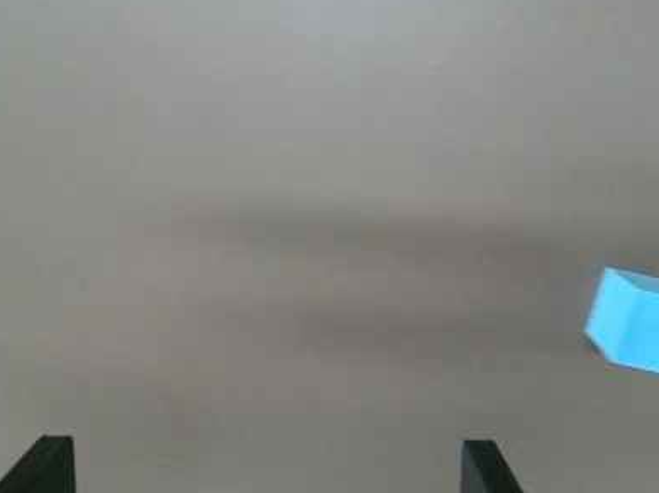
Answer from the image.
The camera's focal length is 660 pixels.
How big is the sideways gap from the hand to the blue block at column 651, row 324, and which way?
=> right 26.0 centimeters
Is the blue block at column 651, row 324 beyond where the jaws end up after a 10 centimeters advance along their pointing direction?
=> yes
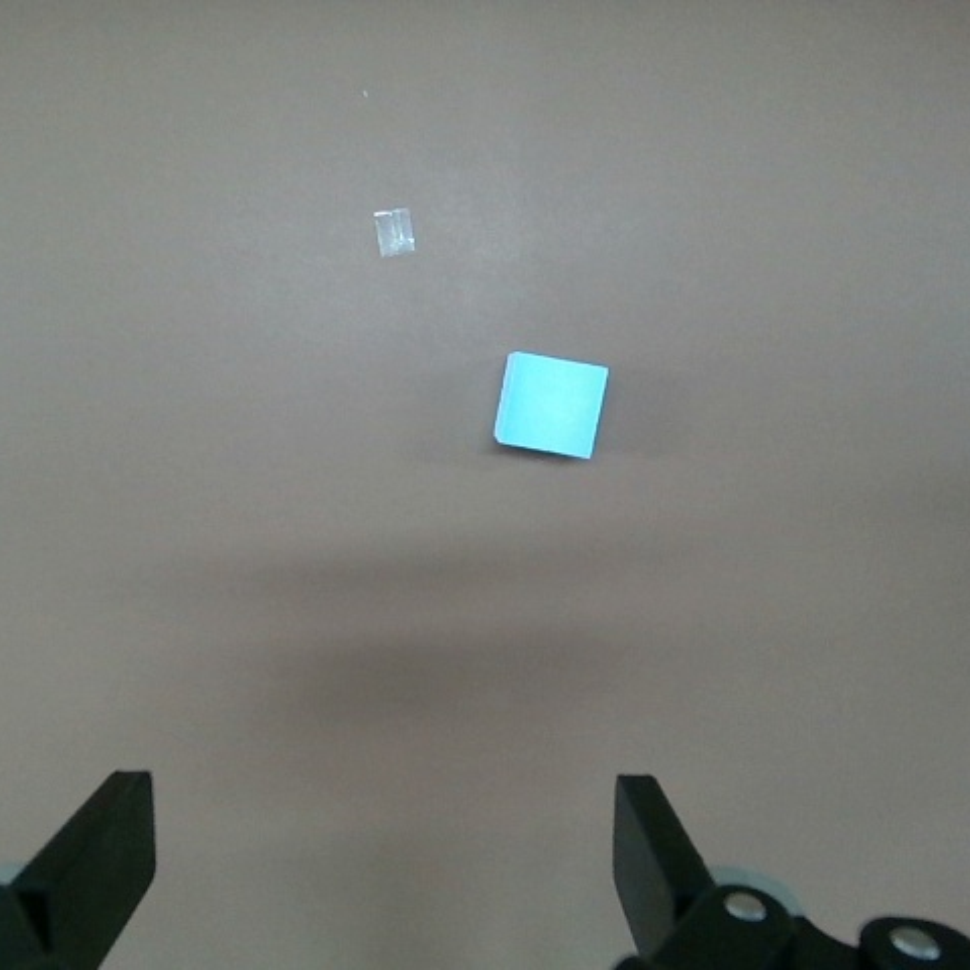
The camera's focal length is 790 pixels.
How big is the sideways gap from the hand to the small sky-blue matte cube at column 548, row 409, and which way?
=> right 8.6 centimeters
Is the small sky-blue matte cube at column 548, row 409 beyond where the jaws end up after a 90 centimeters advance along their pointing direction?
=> no
